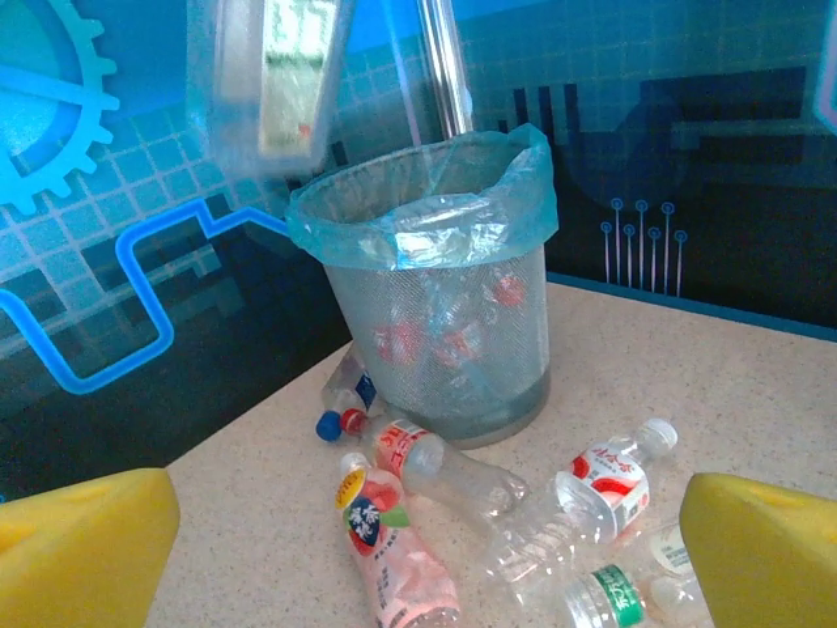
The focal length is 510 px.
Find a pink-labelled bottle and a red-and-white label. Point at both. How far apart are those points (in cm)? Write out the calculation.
Pink-labelled bottle: at (411, 589), depth ≈ 37.6 cm
Red-and-white label: at (394, 445), depth ≈ 51.7 cm
Difference in the image plane ≈ 7.4 cm
Depth difference = 51.7 − 37.6 = 14.1 cm
Straight-line distance = √(difference in the image plane² + depth difference²) = √(7.4² + 14.1²) = 15.9 cm
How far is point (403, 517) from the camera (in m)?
0.440
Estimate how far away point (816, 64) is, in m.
0.511
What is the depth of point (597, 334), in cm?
69.9
